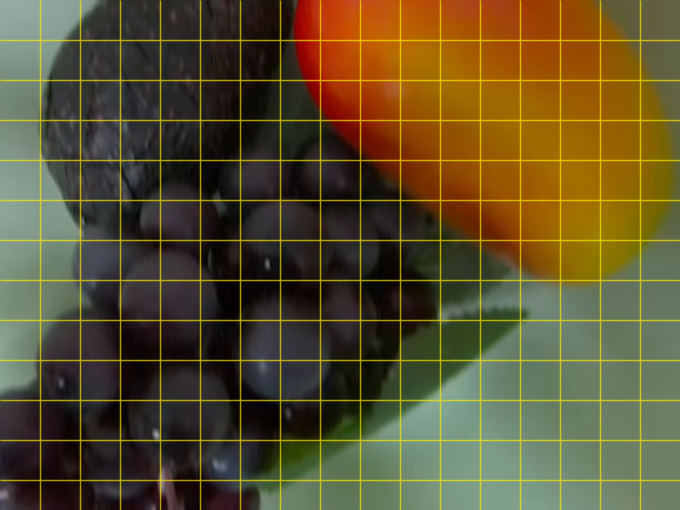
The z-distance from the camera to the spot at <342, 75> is 11 cm.
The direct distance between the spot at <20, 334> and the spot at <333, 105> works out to 12 cm.
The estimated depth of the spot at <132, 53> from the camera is 12 cm.
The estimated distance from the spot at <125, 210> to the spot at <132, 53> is 4 cm.
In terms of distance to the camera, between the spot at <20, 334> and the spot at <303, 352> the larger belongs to the spot at <20, 334>.
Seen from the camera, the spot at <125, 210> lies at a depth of 13 cm.
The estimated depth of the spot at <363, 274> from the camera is 13 cm.
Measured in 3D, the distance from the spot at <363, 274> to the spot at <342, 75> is 4 cm.
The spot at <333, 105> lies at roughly 12 cm from the camera.
